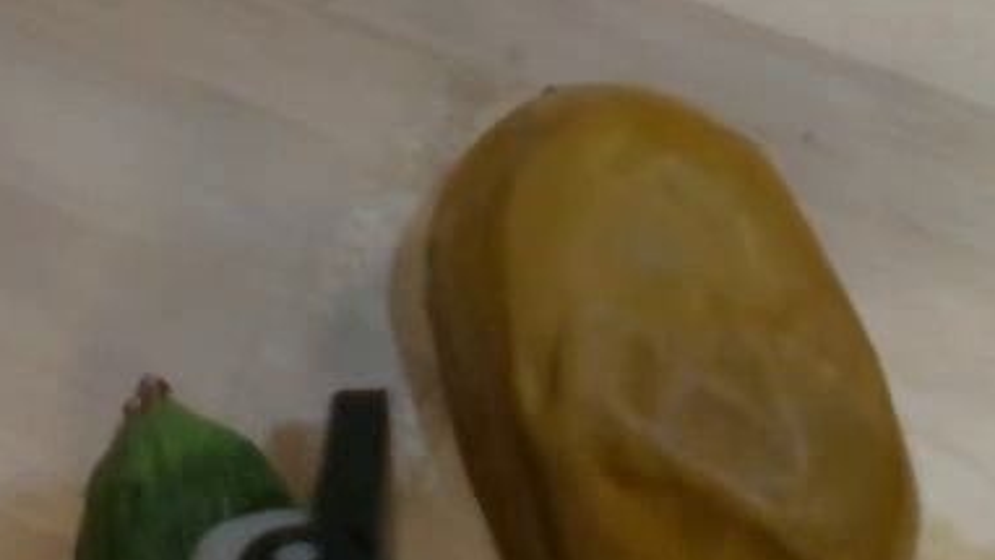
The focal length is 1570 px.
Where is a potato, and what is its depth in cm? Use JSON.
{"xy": [683, 451], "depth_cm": 18.7}
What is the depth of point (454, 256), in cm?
21.1
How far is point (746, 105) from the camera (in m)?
0.261
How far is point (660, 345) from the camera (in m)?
0.192
